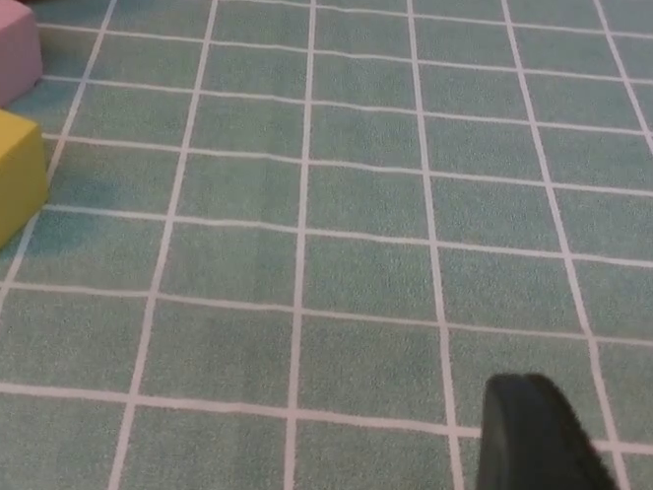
Give me the depth of the point at (32, 309).
Options: 122 cm | 58 cm | 28 cm | 256 cm
28 cm
From the camera, how far is the point at (644, 373)?
Options: 14 cm | 7 cm | 60 cm | 29 cm
29 cm
distance from camera to the point at (262, 395)?
Options: 13 cm | 27 cm | 56 cm
27 cm
Tell me by how much the point at (579, 91) is farther from the camera than the point at (13, 37).
Options: 10 cm | 6 cm
6 cm
I need the actual distance from the point at (13, 37) to the point at (32, 309), not the on-screen one.
Options: 12 cm | 7 cm | 21 cm
12 cm
